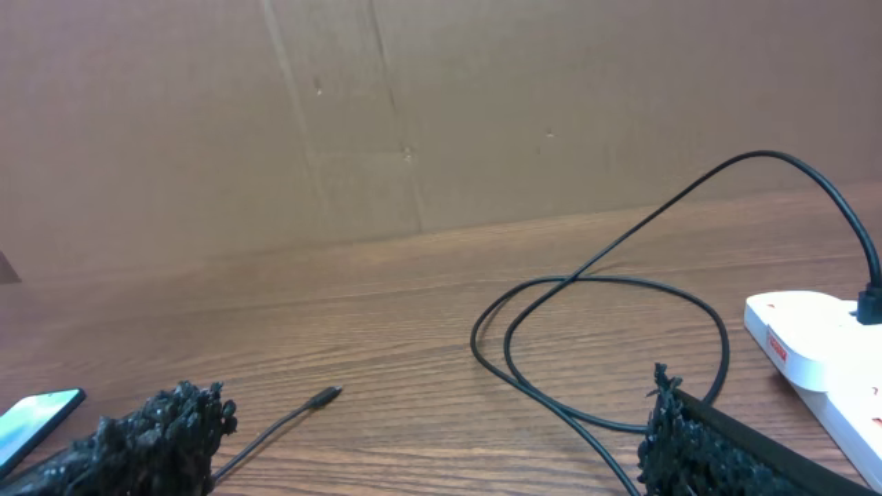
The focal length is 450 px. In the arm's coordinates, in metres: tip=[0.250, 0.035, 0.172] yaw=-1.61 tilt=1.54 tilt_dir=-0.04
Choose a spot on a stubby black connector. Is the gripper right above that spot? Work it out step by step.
Stubby black connector: at (871, 296)
Going straight down, the gripper lands: below the image
Error right in the image ≈ 0.243 m
Error up in the image ≈ 0.159 m
Image right, in the arm's axes = (cos(yaw), sin(yaw)) = (cos(-1.61), sin(-1.61)) = (-0.039, -0.999)
Image up, in the arm's axes = (-sin(yaw), cos(yaw)) = (0.999, -0.039)
Move = error right × image right + error up × image up = 0.243 × (-0.039, -0.999) + 0.159 × (0.999, -0.039) = (0.149, -0.249) m
New position = tip + move = (0.250, 0.035) + (0.149, -0.249) = (0.399, -0.214) m
Distance to move = √(0.149² + (-0.249)²) = 0.290 m
Lined up (within 0.02 m)? 0.290 ≥ 0.02, so no
